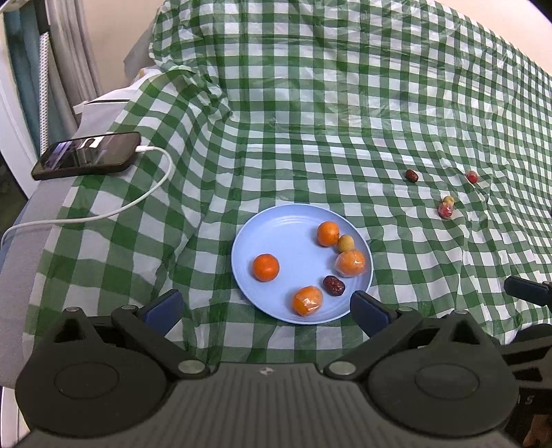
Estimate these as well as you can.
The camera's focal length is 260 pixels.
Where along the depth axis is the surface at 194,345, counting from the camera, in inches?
10.7 in
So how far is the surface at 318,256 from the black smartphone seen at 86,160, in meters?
0.350 m
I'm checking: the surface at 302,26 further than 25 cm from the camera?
yes
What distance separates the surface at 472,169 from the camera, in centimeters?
53.6 cm
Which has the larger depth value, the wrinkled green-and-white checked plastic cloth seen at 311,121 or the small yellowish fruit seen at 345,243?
the wrinkled green-and-white checked plastic cloth
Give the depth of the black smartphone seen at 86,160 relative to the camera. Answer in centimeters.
25.2 cm
